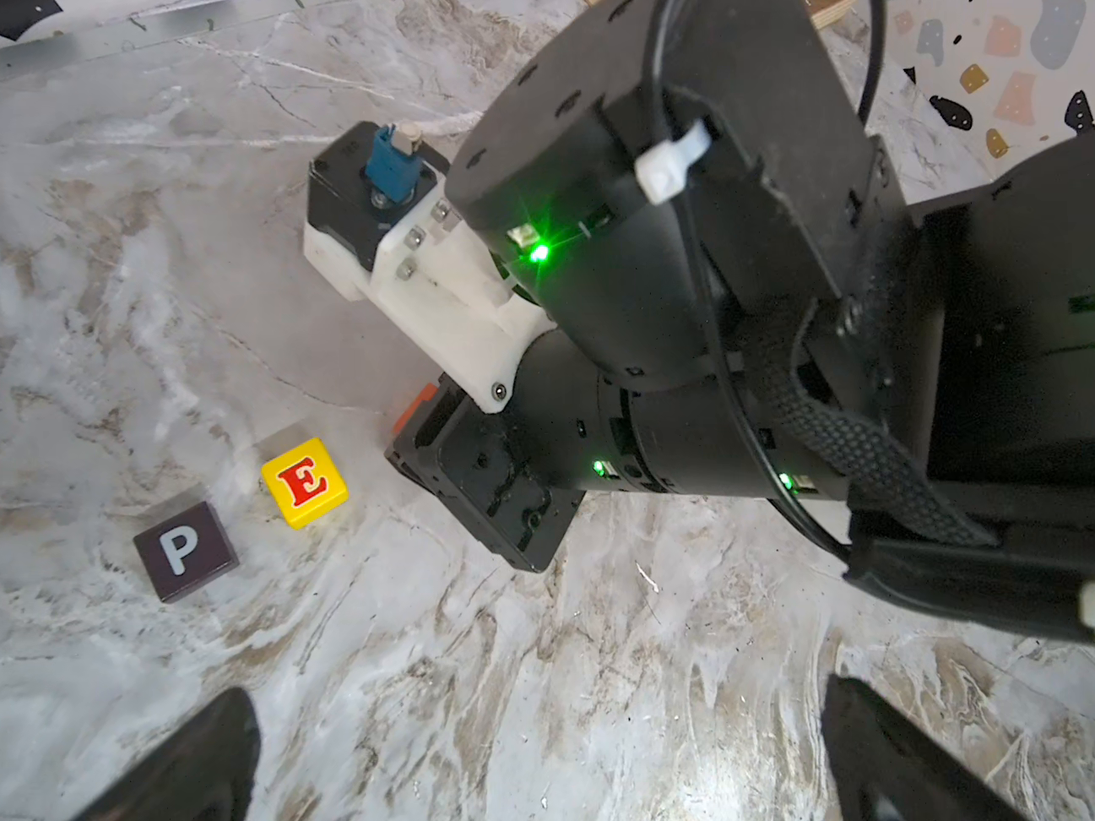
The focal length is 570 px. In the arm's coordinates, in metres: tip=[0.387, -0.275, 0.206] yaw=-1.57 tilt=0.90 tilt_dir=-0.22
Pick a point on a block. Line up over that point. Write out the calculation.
Block: at (304, 481)
Spot straight below the gripper: (433, 672)
Offset right in the picture: about -0.066 m
Offset up in the picture: about 0.075 m
Picture right, in the arm's axes = (cos(yaw), sin(yaw)) = (cos(-1.57), sin(-1.57)) = (0.001, -1.000)
Picture up, in the arm's axes = (-sin(yaw), cos(yaw)) = (1.000, 0.001)
Move = offset right * picture right + offset up * picture up = -0.066 * (0.001, -1.000) + 0.075 * (1.000, 0.001) = (0.075, 0.066) m
Goal = tip + move = (0.387, -0.275) + (0.075, 0.066) = (0.462, -0.209) m
Length of the move = sqrt(0.075^2 + 0.066^2) = 0.100 m
Lined up before moving (within 0.02 m)? 0.100 >= 0.02, so no
